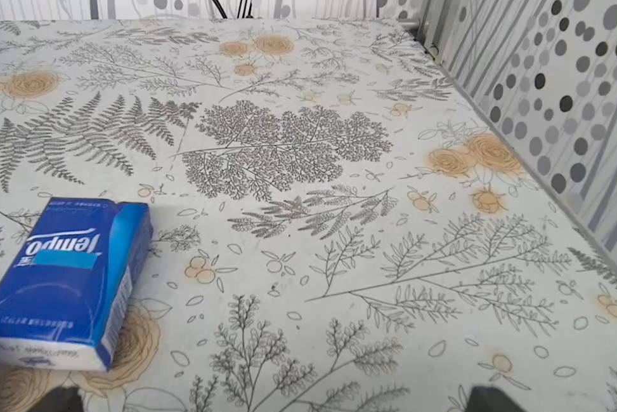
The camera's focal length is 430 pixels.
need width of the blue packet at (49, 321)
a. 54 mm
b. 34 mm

a. 54 mm

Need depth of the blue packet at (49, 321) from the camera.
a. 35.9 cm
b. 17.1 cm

b. 17.1 cm

